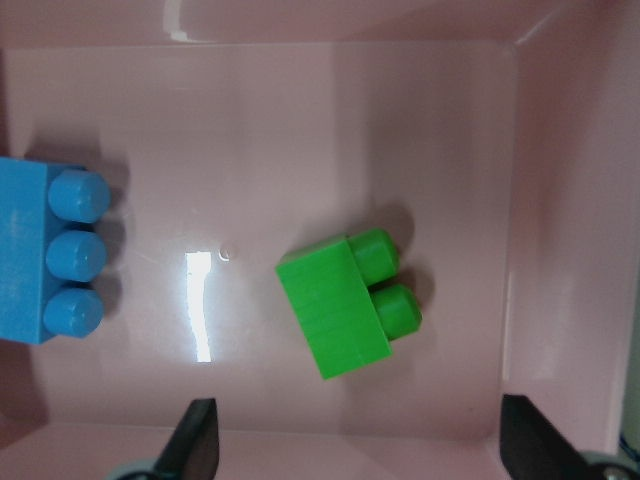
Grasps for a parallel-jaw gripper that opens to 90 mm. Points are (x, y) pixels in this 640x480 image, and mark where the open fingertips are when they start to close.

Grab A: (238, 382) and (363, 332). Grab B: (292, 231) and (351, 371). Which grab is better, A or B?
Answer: B

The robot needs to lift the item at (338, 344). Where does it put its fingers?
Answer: [[285, 317], [422, 263]]

